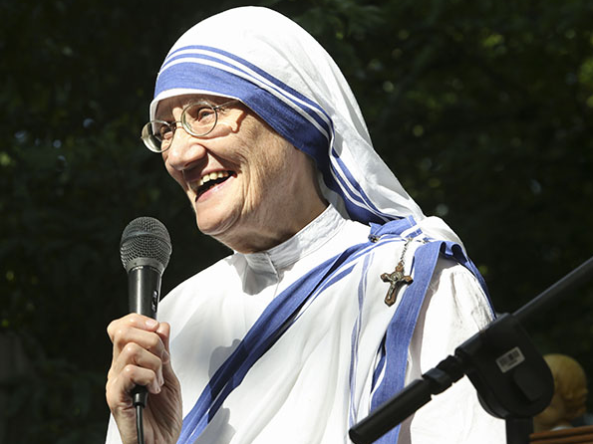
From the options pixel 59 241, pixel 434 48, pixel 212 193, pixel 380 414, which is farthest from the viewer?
pixel 434 48

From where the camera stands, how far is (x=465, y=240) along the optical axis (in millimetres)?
13918

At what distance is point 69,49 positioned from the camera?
12.6 m

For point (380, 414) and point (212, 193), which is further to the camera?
point (212, 193)

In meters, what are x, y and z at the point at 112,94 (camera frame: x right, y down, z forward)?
(-1.02, -0.71, 12.37)

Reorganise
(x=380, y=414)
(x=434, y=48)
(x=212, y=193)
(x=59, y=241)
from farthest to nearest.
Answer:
(x=434, y=48) > (x=59, y=241) > (x=212, y=193) > (x=380, y=414)

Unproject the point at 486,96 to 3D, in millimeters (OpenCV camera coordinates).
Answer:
(1321, -875, 15623)

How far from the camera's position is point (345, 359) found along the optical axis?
4.75m

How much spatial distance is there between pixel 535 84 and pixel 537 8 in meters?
0.65

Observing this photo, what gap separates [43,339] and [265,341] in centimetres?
680

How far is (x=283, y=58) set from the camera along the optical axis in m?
5.27

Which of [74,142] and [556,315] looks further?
[556,315]

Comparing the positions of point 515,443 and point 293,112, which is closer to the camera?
point 515,443

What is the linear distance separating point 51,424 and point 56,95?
103 inches

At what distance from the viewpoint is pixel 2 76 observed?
1233cm

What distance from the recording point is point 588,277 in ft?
11.5

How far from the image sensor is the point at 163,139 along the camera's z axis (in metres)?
5.51

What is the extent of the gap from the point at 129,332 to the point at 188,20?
7.55 metres

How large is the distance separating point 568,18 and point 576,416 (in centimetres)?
524

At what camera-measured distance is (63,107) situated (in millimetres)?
12479

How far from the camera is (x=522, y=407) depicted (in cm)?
351

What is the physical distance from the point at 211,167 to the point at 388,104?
27.8 ft

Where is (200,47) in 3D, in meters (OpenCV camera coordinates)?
(-0.23, -0.42, 5.33)
